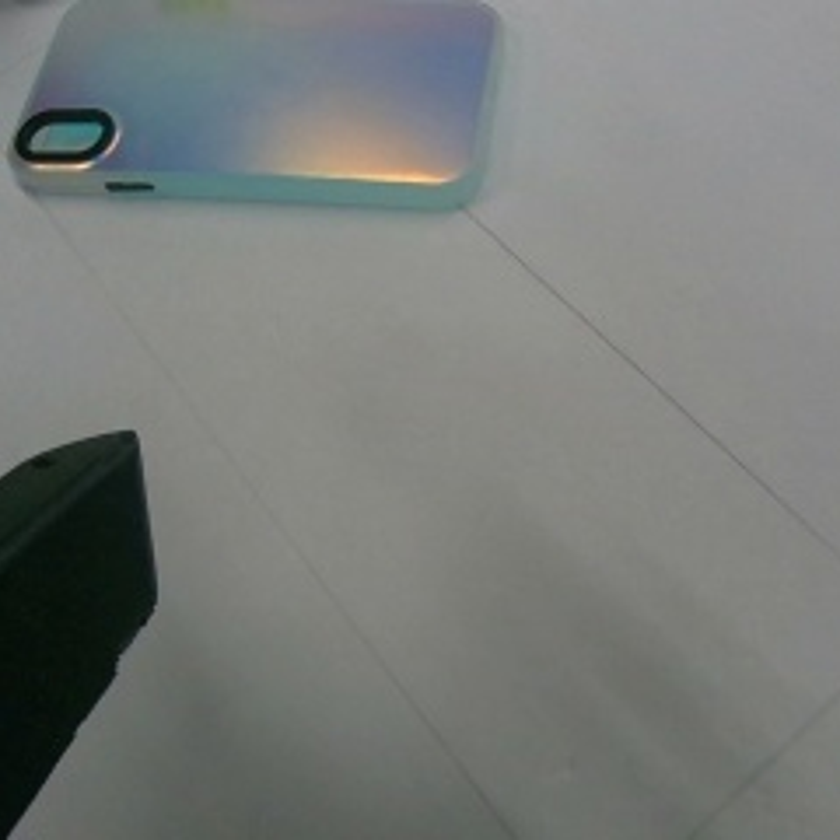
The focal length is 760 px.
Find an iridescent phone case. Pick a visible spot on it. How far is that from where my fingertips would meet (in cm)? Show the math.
Where the fingertips would meet: at (513, 478), depth: about 11.2 cm
Iridescent phone case: at (271, 99), depth: about 22.7 cm
Ahead = object depth - fingertip depth = 22.7 - 11.2 = 11.5 cm
Right of the fingertips: about -6.3 cm
Down from the fingertips: about -10.5 cm
Distance = sqrt(ahead^2 + right^2 + down^2) = sqrt(11.5^2 + (-6.3)^2 + (-10.5)^2) = 16.8 cm
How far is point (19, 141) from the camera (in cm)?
22.8
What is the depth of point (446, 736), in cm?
16.0
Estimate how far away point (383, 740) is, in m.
0.161
